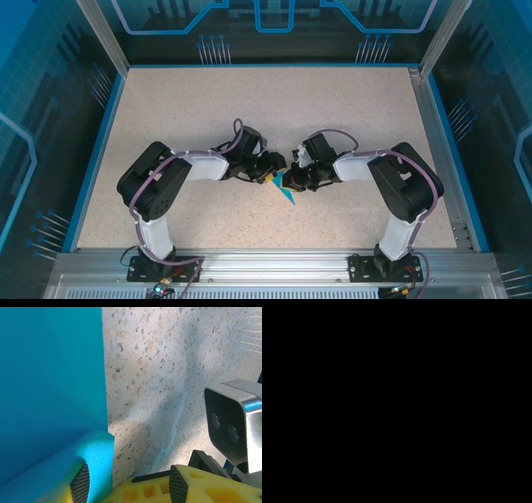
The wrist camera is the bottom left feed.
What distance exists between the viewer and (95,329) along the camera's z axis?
0.073m

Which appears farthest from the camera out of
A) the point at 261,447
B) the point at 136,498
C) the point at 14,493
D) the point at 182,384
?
the point at 182,384

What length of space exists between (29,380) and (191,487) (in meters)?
0.065

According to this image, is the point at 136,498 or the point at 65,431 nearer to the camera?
the point at 65,431

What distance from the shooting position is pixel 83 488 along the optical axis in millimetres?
91

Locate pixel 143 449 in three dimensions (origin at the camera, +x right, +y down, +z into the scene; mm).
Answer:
(9, 31, 140)

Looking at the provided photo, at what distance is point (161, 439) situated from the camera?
0.521 feet

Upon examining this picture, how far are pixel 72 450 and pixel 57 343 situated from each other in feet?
0.139

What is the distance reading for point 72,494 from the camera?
0.073m

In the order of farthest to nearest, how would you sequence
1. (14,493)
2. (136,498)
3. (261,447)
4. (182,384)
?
(182,384)
(136,498)
(261,447)
(14,493)

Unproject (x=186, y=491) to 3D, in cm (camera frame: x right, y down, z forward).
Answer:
(2.0, 3.2, 7.2)

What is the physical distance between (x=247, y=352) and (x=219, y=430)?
235 mm

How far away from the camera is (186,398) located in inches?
6.69

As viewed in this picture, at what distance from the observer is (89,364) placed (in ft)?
0.251

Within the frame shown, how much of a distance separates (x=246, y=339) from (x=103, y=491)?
0.260 metres

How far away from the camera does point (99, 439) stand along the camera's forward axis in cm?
9.1

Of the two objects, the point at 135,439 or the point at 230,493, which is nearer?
the point at 230,493

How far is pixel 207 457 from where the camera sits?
5.94 inches

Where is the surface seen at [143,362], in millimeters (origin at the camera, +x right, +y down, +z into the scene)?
(7, -23, 104)

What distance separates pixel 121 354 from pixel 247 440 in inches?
2.79

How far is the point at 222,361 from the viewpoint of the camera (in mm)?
210

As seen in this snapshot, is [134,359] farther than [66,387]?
Yes

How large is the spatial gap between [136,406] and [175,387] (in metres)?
0.044
